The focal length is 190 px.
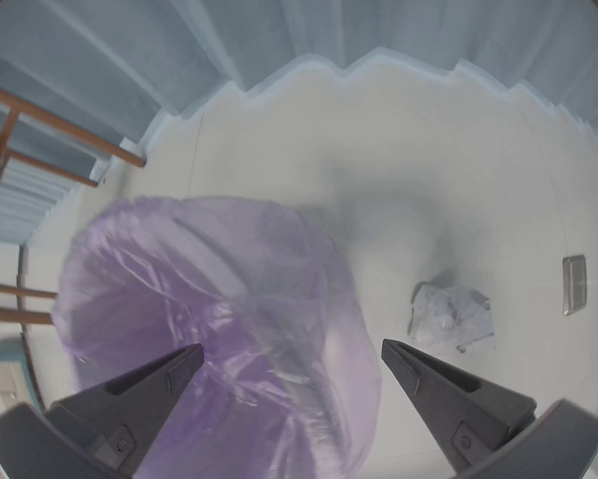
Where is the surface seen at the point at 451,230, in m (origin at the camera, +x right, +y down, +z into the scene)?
(0.237, -0.017, 0.257)

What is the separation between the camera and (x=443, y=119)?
28.5 cm

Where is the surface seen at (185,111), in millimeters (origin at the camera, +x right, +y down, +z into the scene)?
(-286, -330, 404)

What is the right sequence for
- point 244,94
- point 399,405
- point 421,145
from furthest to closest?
point 244,94
point 421,145
point 399,405

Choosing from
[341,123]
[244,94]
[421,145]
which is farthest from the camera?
[244,94]

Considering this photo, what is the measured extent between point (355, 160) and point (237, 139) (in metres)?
0.245

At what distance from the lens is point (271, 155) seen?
34.6 cm

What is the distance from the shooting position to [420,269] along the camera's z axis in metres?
0.259

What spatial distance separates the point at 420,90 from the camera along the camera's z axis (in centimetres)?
30.4

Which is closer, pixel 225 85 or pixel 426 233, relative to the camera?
pixel 426 233

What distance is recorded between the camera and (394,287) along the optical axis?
0.263 m

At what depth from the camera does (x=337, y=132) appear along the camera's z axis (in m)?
0.326

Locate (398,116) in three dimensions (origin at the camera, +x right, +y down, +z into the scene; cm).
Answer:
(18.4, -22.9, 30.5)

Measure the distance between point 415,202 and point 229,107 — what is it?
448 mm

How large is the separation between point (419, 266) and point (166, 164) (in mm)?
584

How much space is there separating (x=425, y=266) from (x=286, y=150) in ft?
0.997

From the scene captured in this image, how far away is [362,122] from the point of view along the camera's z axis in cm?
31.9

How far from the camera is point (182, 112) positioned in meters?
0.398

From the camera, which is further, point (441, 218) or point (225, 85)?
point (225, 85)

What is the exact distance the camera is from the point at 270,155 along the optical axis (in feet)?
1.140

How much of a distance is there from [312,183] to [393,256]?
17.2 cm

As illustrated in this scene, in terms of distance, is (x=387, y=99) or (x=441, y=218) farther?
(x=387, y=99)

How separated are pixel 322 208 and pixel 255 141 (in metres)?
0.197
